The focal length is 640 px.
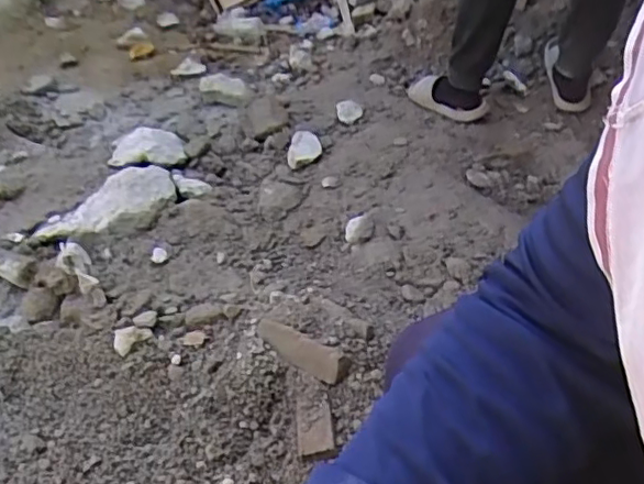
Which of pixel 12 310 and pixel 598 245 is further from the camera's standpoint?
pixel 12 310

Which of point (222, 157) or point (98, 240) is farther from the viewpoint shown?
point (222, 157)

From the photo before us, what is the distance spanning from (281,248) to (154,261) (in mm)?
260

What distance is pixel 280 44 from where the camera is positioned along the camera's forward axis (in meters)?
2.059

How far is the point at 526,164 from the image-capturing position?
61.88 inches

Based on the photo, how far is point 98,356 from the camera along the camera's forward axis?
1.153m

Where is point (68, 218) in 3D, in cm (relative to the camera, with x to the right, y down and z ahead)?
(-54.7, -5.1, 138.1)

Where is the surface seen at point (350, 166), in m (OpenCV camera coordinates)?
(0.067, -0.179, 1.519)

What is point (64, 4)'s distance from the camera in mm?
2074

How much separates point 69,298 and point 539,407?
1.086 metres

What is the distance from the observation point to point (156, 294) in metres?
1.245

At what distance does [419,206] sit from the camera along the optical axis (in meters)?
1.374

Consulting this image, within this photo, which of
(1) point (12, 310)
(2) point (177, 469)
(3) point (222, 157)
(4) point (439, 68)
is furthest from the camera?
(4) point (439, 68)

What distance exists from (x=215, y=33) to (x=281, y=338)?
52.06 inches

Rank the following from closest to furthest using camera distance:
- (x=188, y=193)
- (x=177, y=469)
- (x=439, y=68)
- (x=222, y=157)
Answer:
(x=177, y=469), (x=188, y=193), (x=222, y=157), (x=439, y=68)

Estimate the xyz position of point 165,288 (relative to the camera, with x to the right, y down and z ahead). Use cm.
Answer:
(-30.8, 9.2, 125.7)

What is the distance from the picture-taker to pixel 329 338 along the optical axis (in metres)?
1.085

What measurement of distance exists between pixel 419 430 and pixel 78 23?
2.056 metres

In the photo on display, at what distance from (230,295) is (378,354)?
1.095ft

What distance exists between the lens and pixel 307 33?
2.115 metres

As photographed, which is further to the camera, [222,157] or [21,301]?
[222,157]

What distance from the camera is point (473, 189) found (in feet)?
4.708

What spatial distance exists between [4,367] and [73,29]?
4.122ft
